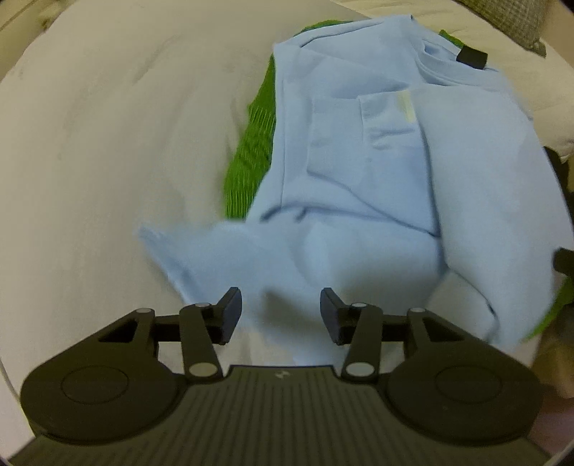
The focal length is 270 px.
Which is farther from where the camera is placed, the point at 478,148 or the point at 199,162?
the point at 199,162

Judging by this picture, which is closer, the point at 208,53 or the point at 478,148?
the point at 478,148

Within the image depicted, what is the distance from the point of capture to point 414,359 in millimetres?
61

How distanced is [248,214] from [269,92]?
143 millimetres

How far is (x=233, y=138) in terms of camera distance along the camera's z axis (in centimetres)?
26.1

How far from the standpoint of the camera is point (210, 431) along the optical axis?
42mm

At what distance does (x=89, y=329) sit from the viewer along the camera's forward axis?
20.8 centimetres

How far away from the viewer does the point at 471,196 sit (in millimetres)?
145

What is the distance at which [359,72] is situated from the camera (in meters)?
0.245

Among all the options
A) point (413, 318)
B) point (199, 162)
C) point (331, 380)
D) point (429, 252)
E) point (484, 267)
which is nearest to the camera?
point (331, 380)

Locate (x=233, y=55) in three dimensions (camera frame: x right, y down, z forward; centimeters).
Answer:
(-5.9, -22.6, 28.3)

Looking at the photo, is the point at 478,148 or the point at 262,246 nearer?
the point at 478,148

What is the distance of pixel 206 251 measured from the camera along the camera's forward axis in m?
0.207

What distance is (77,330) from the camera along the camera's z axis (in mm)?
205

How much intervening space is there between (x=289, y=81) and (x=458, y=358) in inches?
11.27

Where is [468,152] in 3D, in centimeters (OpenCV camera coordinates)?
(13.7, -6.0, 15.6)

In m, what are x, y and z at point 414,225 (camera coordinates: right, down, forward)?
(0.115, -0.008, 0.212)

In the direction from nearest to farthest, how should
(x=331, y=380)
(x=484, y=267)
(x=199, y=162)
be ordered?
(x=331, y=380)
(x=484, y=267)
(x=199, y=162)

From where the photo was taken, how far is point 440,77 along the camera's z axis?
201mm

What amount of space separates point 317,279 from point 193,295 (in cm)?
11.0

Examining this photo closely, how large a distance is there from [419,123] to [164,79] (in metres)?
0.295

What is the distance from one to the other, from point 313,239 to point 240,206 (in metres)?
0.073

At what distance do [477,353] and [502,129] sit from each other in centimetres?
18.1
